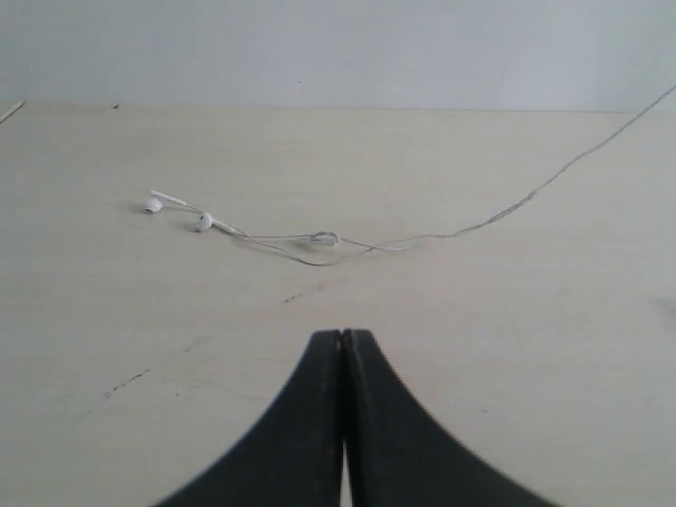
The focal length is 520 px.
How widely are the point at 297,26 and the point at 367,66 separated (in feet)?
0.31

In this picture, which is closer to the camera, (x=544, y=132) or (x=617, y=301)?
(x=617, y=301)

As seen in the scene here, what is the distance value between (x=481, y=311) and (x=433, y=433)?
1.026 feet

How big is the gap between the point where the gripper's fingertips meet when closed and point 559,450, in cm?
22.5

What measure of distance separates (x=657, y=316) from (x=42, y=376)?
16.19 inches

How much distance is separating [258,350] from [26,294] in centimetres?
17.7

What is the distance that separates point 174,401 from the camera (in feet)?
1.00

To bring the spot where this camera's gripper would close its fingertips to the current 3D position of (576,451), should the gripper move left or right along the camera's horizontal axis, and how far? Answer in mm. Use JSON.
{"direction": "right", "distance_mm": 130}

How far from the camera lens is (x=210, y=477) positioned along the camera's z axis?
6.4cm

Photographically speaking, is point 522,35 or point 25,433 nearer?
point 25,433

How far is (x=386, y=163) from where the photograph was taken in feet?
1.81

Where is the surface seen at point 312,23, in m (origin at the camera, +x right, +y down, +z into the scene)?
(-0.027, -0.236, 0.597)

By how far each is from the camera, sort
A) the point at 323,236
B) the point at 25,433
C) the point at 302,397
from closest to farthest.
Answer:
the point at 302,397 → the point at 25,433 → the point at 323,236

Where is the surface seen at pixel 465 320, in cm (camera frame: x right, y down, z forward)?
(9.1, 6.4, 36.6)

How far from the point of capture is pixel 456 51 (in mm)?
621

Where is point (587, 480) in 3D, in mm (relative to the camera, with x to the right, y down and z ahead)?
(131, 131, 274)

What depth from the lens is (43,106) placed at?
0.65m

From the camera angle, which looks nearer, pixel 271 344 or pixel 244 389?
pixel 244 389

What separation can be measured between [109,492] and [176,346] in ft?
0.31

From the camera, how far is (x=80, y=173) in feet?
1.69

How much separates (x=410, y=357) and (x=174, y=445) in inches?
5.88

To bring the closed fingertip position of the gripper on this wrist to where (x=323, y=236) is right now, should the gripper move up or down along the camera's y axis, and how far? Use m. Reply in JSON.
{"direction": "up", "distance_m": 0.027}

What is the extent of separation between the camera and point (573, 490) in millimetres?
269

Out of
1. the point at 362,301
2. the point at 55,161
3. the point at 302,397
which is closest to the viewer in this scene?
the point at 302,397

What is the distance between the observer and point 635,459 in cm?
28.4

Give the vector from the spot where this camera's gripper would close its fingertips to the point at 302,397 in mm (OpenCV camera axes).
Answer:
(-7, -4, -34)

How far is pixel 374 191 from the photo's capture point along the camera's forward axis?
0.50 m
